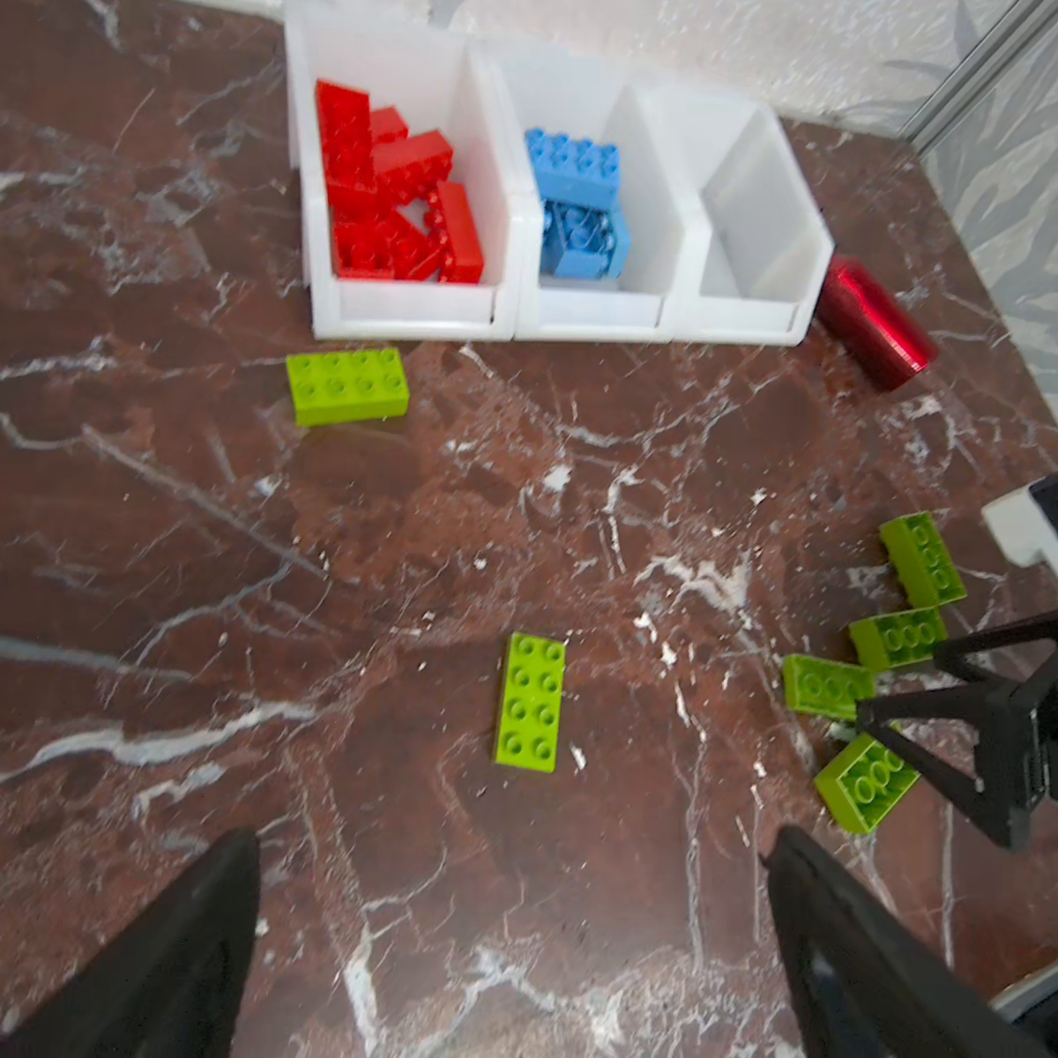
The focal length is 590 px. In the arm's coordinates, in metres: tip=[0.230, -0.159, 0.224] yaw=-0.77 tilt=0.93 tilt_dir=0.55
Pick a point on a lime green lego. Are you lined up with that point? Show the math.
Lime green lego: at (348, 387)
Spot straight below the gripper: (361, 834)
Offset right in the image: about -0.030 m
Offset up in the image: about 0.213 m
Image right, in the arm's axes = (cos(yaw), sin(yaw)) = (cos(-0.77), sin(-0.77)) = (0.718, -0.696)
Image up, in the arm's axes = (-sin(yaw), cos(yaw)) = (0.696, 0.718)
Move = offset right * image right + offset up * image up = -0.030 * (0.718, -0.696) + 0.213 * (0.696, 0.718) = (0.127, 0.174) m
New position = tip + move = (0.230, -0.159) + (0.127, 0.174) = (0.357, 0.015) m
Distance to move = sqrt(0.127^2 + 0.174^2) = 0.215 m
Lined up (within 0.02 m)? 0.215 >= 0.02, so no
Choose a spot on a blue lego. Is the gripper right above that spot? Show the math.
Blue lego: at (577, 167)
Spot straight below the gripper: (361, 834)
Offset right in the image: about 0.091 m
Offset up in the image: about 0.357 m
Image right, in the arm's axes = (cos(yaw), sin(yaw)) = (cos(-0.77), sin(-0.77)) = (0.718, -0.696)
Image up, in the arm's axes = (-sin(yaw), cos(yaw)) = (0.696, 0.718)
Move = offset right * image right + offset up * image up = 0.091 * (0.718, -0.696) + 0.357 * (0.696, 0.718) = (0.314, 0.193) m
New position = tip + move = (0.230, -0.159) + (0.314, 0.193) = (0.544, 0.034) m
Distance to move = sqrt(0.314^2 + 0.193^2) = 0.369 m
Lined up (within 0.02 m)? 0.369 >= 0.02, so no
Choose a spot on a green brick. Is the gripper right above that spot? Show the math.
Green brick: at (912, 541)
Spot straight below the gripper: (361, 834)
Offset right in the image: about 0.373 m
Offset up in the image: about 0.173 m
Image right, in the arm's axes = (cos(yaw), sin(yaw)) = (cos(-0.77), sin(-0.77)) = (0.718, -0.696)
Image up, in the arm's axes = (-sin(yaw), cos(yaw)) = (0.696, 0.718)
Move = offset right * image right + offset up * image up = 0.373 * (0.718, -0.696) + 0.173 * (0.696, 0.718) = (0.388, -0.135) m
New position = tip + move = (0.230, -0.159) + (0.388, -0.135) = (0.618, -0.294) m
Distance to move = sqrt(0.388^2 + (-0.135)^2) = 0.411 m
Lined up (within 0.02 m)? 0.411 >= 0.02, so no
